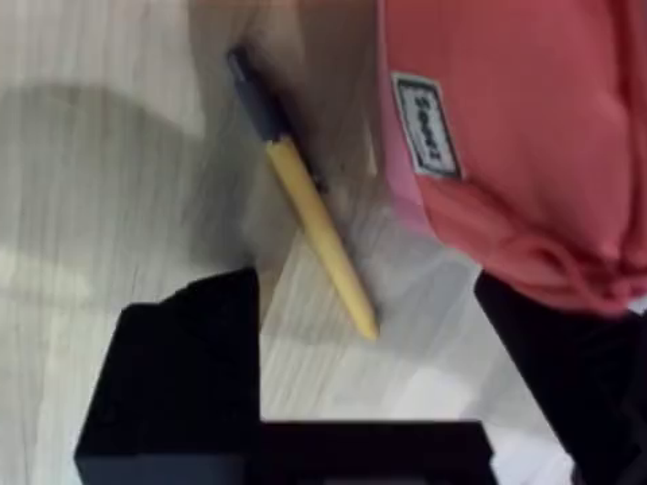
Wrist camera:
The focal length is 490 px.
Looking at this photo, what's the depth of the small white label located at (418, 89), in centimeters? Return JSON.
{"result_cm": 14.2}

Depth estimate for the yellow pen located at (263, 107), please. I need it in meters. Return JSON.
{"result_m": 0.168}

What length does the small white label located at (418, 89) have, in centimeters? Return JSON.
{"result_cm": 3.4}

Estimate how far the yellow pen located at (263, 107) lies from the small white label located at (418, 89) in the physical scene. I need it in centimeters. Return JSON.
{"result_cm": 5.1}

